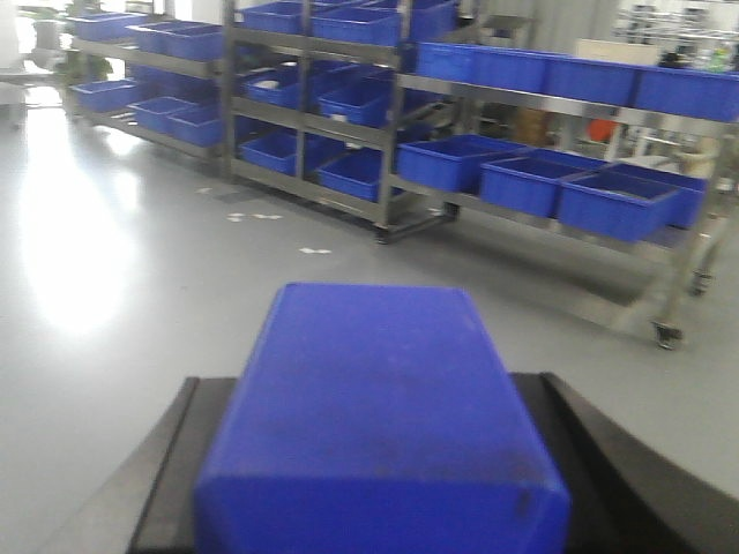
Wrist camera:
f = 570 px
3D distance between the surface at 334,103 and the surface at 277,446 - 9 feet.
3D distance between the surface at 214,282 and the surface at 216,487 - 8 feet.
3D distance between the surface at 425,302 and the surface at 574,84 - 7 feet.
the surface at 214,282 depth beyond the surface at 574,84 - 1 foot.
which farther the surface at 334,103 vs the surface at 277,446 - The surface at 334,103.
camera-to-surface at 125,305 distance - 7 feet.
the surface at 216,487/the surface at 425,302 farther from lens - The surface at 425,302.
